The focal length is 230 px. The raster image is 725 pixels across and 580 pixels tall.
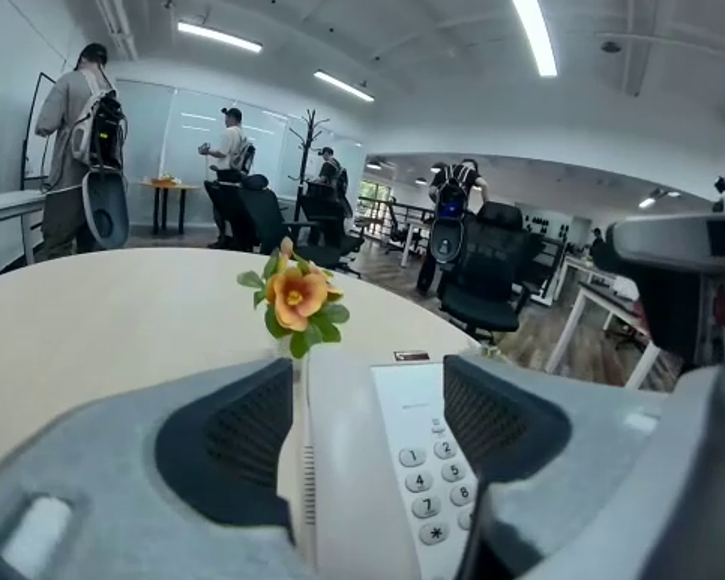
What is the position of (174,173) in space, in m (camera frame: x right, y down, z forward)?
(-3.221, -1.821, 2.906)

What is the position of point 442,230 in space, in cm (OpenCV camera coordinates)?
(79.9, -58.3, 212.9)

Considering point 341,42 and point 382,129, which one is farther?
point 382,129

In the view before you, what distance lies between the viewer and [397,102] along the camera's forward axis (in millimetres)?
4146

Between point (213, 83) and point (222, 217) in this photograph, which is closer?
point (222, 217)

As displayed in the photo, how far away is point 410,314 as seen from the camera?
496 millimetres

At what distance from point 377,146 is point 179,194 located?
14.368 ft

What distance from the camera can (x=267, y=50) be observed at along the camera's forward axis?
2.600 metres

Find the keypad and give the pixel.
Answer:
(424,478)

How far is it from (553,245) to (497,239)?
2345 mm

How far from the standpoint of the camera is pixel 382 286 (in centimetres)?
267.8

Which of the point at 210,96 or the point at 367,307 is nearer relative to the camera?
the point at 367,307

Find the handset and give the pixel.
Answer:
[342, 472]

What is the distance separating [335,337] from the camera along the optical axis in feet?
0.745

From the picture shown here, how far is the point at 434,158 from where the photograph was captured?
14.225 ft

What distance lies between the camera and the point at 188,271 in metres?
0.470

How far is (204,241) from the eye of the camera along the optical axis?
2861 millimetres

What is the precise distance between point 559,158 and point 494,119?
4.290 feet

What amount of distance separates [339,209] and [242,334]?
1801 mm
